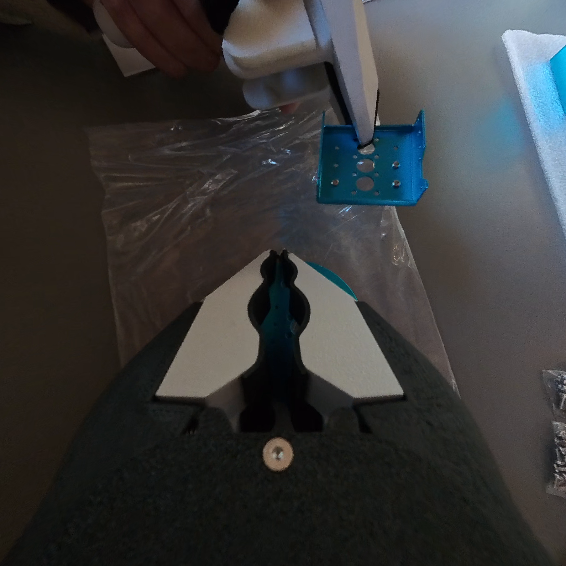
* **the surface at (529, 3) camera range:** 0.232 m.
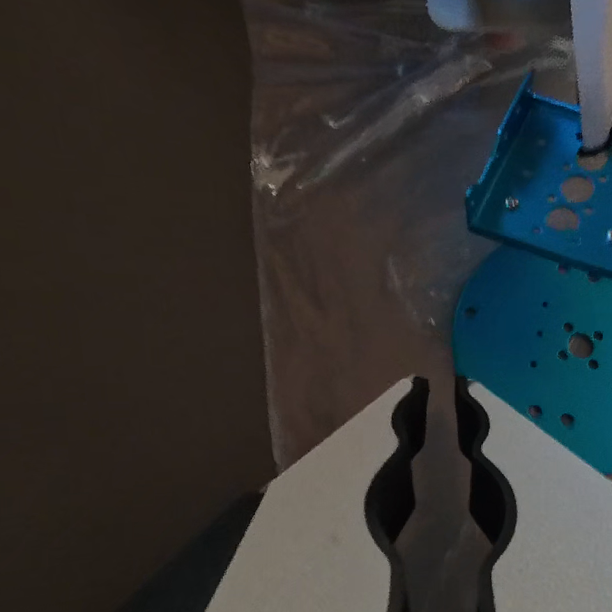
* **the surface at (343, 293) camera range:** 0.175 m.
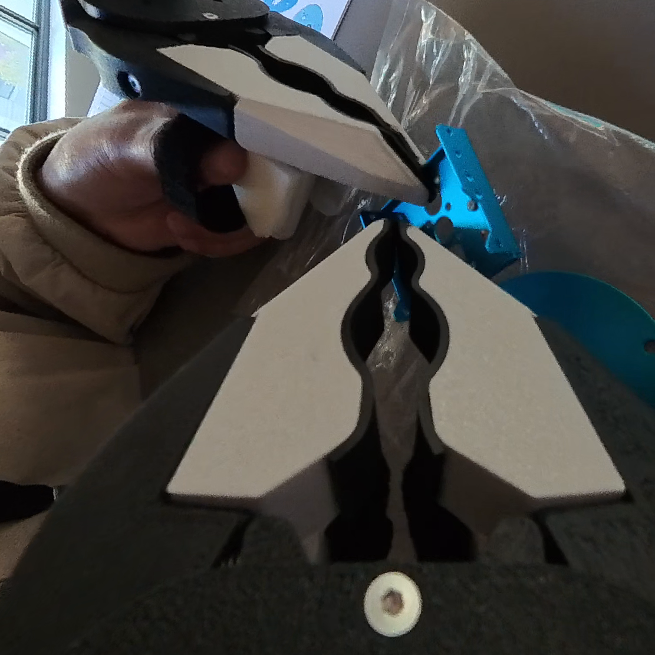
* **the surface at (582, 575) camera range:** 0.051 m.
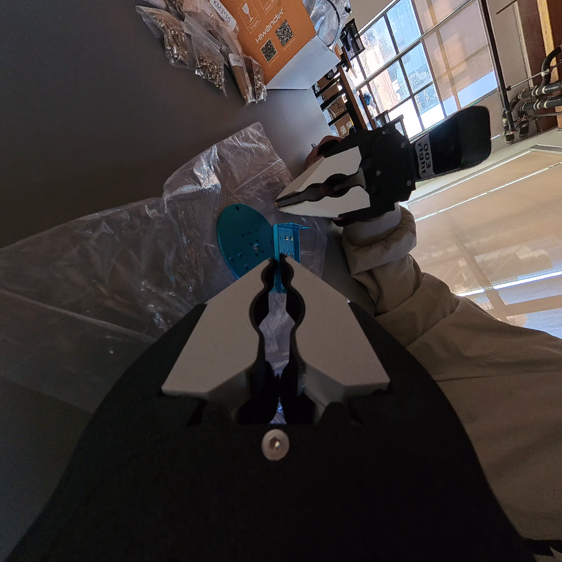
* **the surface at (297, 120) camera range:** 0.412 m.
